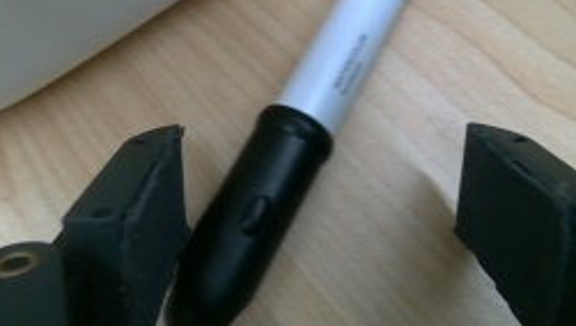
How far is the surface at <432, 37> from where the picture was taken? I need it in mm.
Roughly 125 mm.
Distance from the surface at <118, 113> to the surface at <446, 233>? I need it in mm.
Straight line: 78 mm.
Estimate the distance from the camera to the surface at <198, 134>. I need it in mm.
It's 114 mm away.
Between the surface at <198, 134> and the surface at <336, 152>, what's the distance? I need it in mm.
approx 32 mm
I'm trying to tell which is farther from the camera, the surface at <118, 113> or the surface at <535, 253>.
My answer is the surface at <118, 113>.
